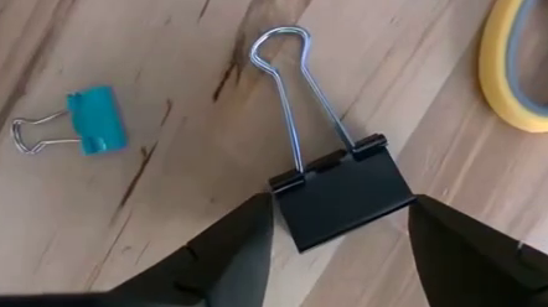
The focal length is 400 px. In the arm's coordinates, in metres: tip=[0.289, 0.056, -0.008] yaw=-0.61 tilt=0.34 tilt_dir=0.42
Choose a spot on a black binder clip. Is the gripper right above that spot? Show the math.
Black binder clip: pixel (345, 202)
Spot straight below the gripper: (346, 209)
Error right in the picture ≈ -0.001 m
Error up in the picture ≈ 0.004 m
Picture right, in the arm's axes = (cos(yaw), sin(yaw)) = (cos(-0.61), sin(-0.61)) = (0.820, -0.573)
Picture up, in the arm's axes = (-sin(yaw), cos(yaw)) = (0.573, 0.820)
Move = error right × picture right + error up × picture up = -0.001 × (0.820, -0.573) + 0.004 × (0.573, 0.820) = (0.001, 0.004) m
New position = tip + move = (0.289, 0.056) + (0.001, 0.004) = (0.290, 0.060) m
Length of the move = √(0.001² + 0.004²) = 0.004 m
Lined up (within 0.02 m)? 0.004 < 0.02, so yes
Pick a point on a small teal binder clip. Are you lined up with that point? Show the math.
Small teal binder clip: pixel (77, 130)
Spot straight below the gripper: (346, 209)
Error right in the picture ≈ -0.068 m
Error up in the picture ≈ 0.022 m
Picture right, in the arm's axes = (cos(yaw), sin(yaw)) = (cos(-0.61), sin(-0.61)) = (0.820, -0.573)
Picture up, in the arm's axes = (-sin(yaw), cos(yaw)) = (0.573, 0.820)
Move = error right × picture right + error up × picture up = -0.068 × (0.820, -0.573) + 0.022 × (0.573, 0.820) = (-0.043, 0.057) m
New position = tip + move = (0.289, 0.056) + (-0.043, 0.057) = (0.246, 0.113) m
Length of the move = √((-0.043)² + 0.057²) = 0.071 m
Lined up (within 0.02 m)? 0.071 ≥ 0.02, so no
